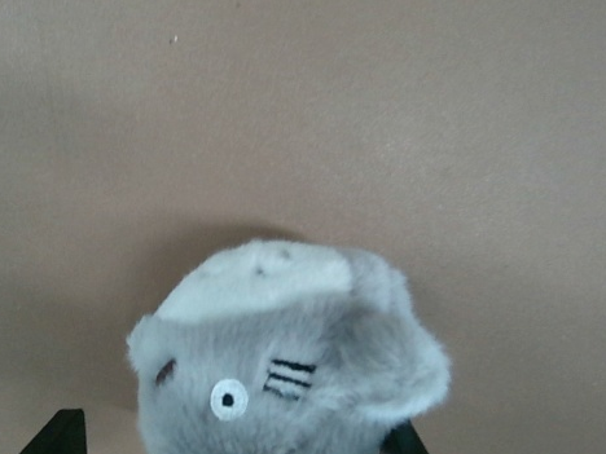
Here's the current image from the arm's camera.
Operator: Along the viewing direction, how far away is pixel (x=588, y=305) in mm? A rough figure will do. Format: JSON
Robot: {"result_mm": 223}
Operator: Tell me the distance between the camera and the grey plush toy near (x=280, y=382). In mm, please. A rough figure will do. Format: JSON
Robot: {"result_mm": 131}
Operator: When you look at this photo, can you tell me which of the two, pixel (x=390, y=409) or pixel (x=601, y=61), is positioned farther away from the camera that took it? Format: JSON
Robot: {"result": "pixel (x=601, y=61)"}
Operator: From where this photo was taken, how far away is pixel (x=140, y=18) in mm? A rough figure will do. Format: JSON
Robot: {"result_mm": 169}
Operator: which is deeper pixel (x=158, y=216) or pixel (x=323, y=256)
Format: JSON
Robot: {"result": "pixel (x=158, y=216)"}
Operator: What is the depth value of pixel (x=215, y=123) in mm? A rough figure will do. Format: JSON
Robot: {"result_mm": 179}
